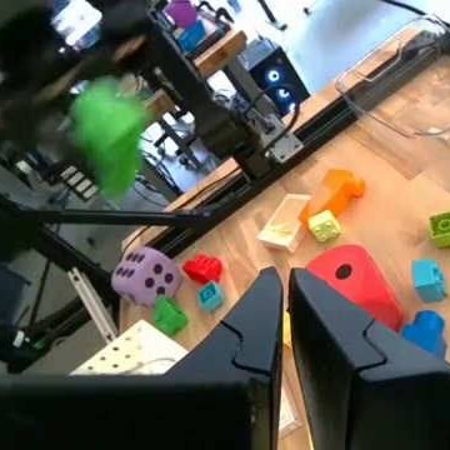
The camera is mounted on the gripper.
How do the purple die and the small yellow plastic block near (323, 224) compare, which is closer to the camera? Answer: small yellow plastic block
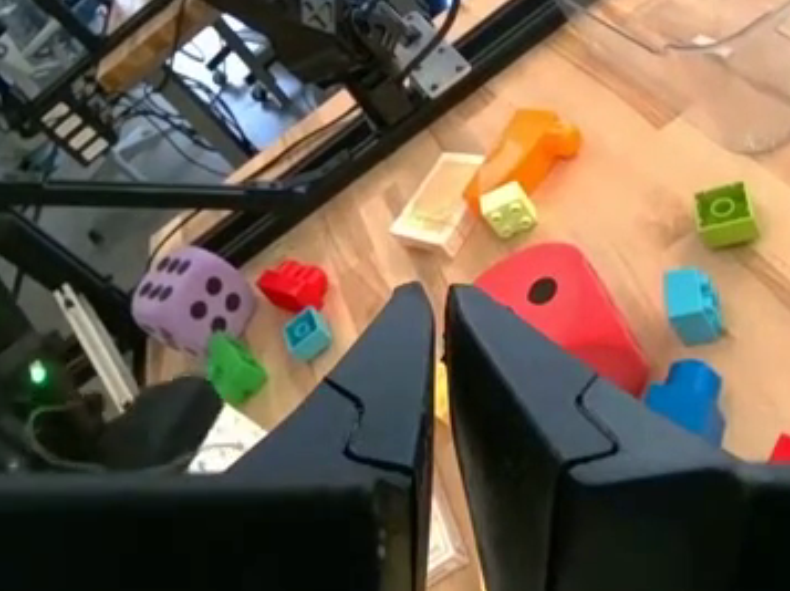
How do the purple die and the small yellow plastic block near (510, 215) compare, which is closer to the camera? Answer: small yellow plastic block
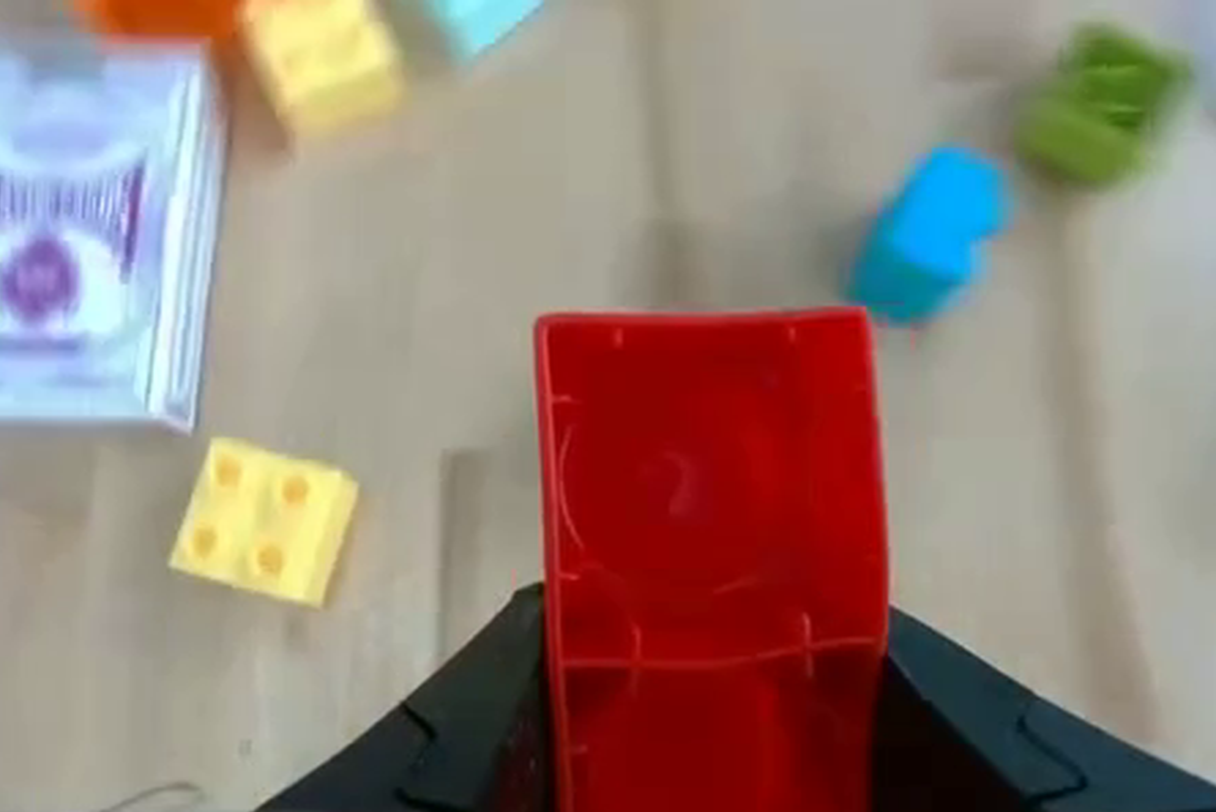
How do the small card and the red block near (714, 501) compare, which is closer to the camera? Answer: red block
